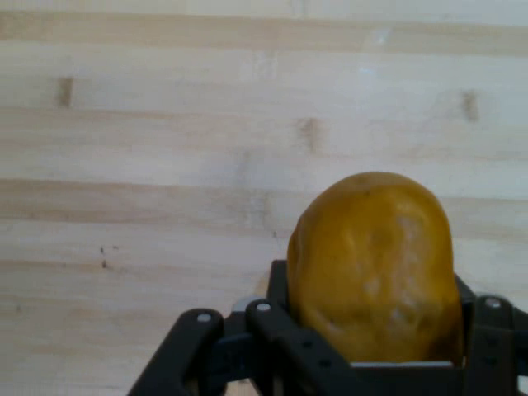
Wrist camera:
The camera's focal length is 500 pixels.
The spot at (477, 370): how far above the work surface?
approx. 16.2 cm
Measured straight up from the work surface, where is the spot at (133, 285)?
approx. 0.0 cm
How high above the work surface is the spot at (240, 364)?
approx. 12.9 cm
